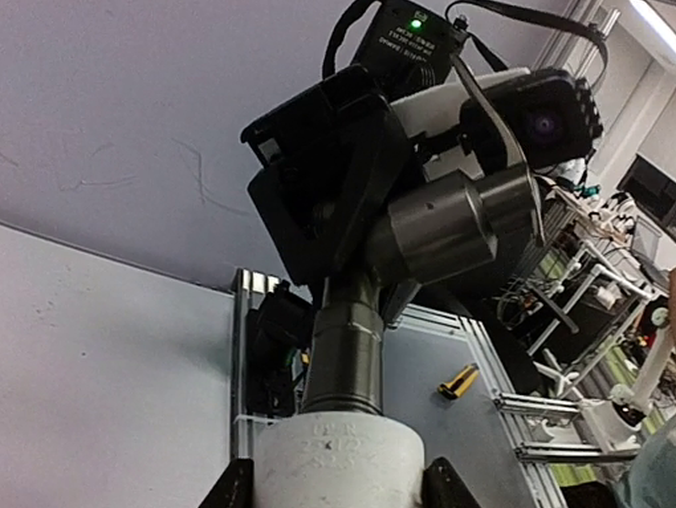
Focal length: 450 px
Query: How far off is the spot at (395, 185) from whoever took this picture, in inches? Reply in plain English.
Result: The camera is separated from the spot at (395, 185) by 6.1 inches.
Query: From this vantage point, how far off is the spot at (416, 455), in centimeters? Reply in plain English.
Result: The spot at (416, 455) has a depth from the camera of 8.8 centimeters.
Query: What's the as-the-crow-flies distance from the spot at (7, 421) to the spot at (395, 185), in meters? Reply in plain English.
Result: The direct distance between the spot at (7, 421) and the spot at (395, 185) works out to 0.525 meters.
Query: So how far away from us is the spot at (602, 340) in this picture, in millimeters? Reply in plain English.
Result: The spot at (602, 340) lies at roughly 2209 millimeters from the camera.
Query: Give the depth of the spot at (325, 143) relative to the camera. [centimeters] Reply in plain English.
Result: The distance from the camera to the spot at (325, 143) is 17.0 centimeters.
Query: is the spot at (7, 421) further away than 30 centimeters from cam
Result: Yes.
